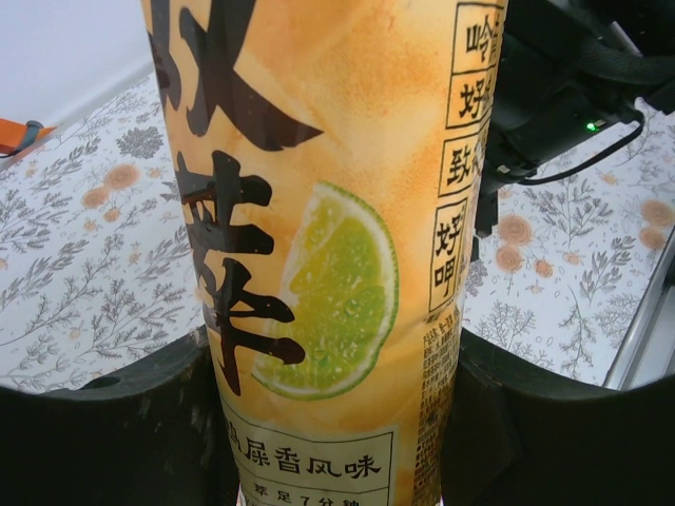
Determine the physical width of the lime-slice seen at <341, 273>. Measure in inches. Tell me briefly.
To fit around the lime-slice seen at <341, 273>, the fingers should spread 0.8 in.
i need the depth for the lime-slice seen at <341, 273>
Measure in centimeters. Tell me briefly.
The camera is separated from the lime-slice seen at <341, 273> by 6.4 cm.
